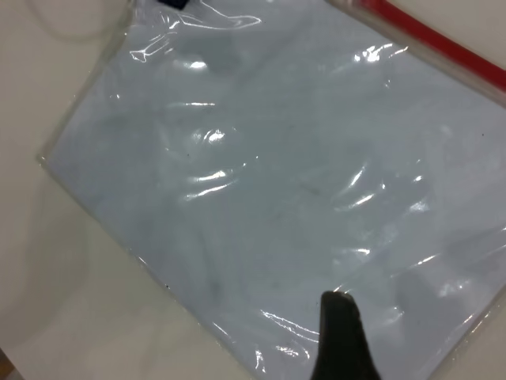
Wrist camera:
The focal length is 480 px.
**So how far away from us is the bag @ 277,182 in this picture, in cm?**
31.0 centimeters.

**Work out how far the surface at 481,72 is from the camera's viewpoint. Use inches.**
10.9 inches.

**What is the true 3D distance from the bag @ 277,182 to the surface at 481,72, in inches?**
5.3 inches.

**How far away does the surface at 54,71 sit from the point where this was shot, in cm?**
38.6 centimeters.

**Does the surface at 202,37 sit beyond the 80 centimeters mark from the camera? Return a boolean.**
False

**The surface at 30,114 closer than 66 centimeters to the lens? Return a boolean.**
True

